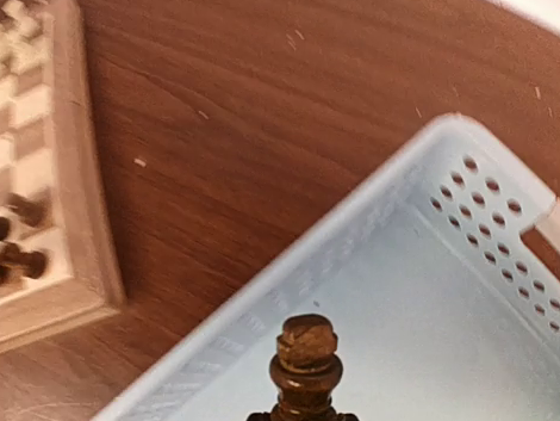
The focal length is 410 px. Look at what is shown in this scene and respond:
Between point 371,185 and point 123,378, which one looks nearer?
point 371,185

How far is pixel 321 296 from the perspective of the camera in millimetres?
222

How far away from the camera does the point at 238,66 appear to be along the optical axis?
0.284 metres

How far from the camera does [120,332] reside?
21.9cm

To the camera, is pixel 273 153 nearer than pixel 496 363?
No

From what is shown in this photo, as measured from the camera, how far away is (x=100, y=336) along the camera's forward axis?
8.61 inches

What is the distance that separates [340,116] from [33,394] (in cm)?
27.2

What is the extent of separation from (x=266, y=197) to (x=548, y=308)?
0.180 meters

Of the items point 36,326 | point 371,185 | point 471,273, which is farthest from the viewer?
point 471,273

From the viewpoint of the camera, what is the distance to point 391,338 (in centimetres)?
21.2

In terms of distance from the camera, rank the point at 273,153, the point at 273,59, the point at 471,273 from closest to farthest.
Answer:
the point at 471,273 < the point at 273,153 < the point at 273,59

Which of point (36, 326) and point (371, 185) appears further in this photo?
point (36, 326)

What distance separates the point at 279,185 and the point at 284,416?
17.9cm

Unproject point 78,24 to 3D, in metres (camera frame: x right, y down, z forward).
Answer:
(-0.176, -0.161, 0.296)

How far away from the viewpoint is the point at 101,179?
255 millimetres

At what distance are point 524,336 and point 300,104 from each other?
0.694 feet

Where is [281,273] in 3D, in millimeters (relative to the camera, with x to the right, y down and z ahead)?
(1, 23, 149)

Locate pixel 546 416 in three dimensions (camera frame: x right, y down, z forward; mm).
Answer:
(163, 127, 188)

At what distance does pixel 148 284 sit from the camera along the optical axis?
0.229 m

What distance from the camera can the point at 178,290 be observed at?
228 millimetres

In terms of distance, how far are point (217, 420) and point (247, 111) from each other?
0.639ft

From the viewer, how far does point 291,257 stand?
5.87 inches

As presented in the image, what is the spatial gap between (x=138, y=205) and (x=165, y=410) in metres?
0.127
